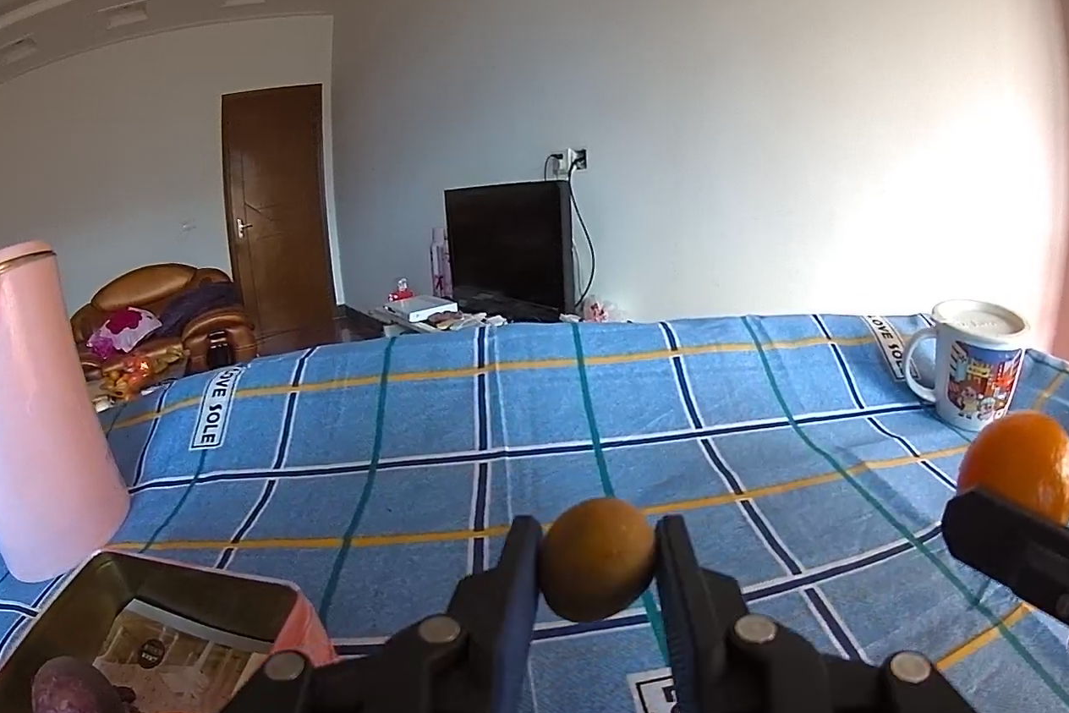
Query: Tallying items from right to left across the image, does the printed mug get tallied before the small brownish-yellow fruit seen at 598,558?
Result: yes
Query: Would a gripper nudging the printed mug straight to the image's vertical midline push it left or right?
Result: left
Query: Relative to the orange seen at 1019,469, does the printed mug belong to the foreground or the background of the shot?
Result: the background
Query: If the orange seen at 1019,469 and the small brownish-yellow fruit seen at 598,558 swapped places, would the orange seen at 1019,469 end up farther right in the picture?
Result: no
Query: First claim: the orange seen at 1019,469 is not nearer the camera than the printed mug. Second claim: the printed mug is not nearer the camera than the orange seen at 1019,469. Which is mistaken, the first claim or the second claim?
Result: the first claim
